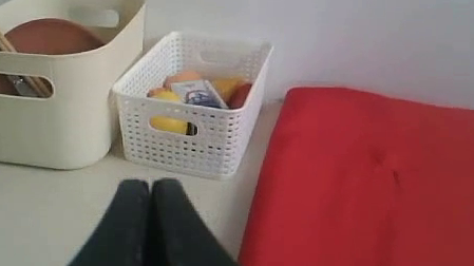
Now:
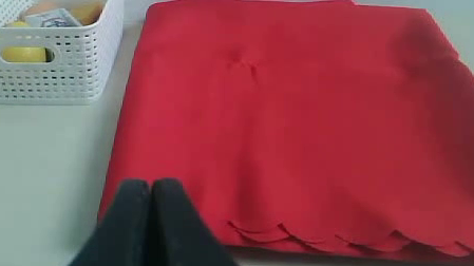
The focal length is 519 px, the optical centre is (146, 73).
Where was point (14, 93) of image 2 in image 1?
[154, 157]
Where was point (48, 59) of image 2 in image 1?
[190, 133]
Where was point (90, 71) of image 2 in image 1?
[228, 150]
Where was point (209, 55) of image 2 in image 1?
[348, 151]
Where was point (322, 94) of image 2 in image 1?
[470, 217]
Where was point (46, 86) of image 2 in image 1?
[185, 156]
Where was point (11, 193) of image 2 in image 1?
hidden
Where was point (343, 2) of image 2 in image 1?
out of view
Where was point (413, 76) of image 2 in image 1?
out of view
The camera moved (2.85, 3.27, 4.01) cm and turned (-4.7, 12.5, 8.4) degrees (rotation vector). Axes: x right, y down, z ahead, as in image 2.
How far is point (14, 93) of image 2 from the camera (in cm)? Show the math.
In image 1: (154, 157)
Lens distortion: small
With the camera's turn undone = (154, 157) rotated by (4.7, -12.5, -8.4) degrees = (49, 121)
Parallax in x = 49 − 14 = 35 px
Pixels from centre = 49 − 146 = -97 px
Depth = (focal length × move right − pixels from centre × move ahead) ÷ parallax = (519 × 2.85 − (-97) × 4.01) ÷ 35 = (1479.15 − (-388.97)) ÷ 35 = 1868.12 ÷ 35 = 53.4 cm
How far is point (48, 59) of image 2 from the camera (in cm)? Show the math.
In image 1: (190, 133)
Lens distortion: small
With the camera's turn undone = (190, 133) rotated by (4.7, -12.5, -8.4) degrees = (82, 92)
Parallax in x = 82 − 48 = 34 px
Pixels from centre = 82 − 146 = -64 px
Depth = (focal length × move right − pixels from centre × move ahead) ÷ parallax = (519 × 2.85 − (-64) × 4.01) ÷ 34 = (1479.15 − (-256.64)) ÷ 34 = 1735.79 ÷ 34 = 51.1 cm
